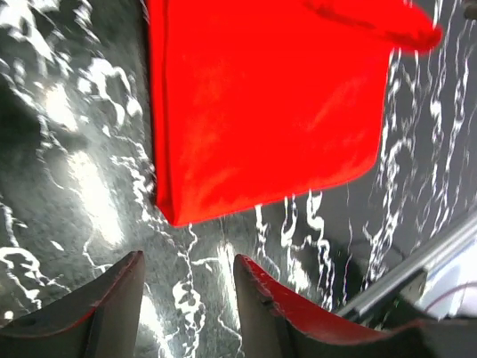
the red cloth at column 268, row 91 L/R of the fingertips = Right.
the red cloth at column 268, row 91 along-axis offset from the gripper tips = 173 mm.
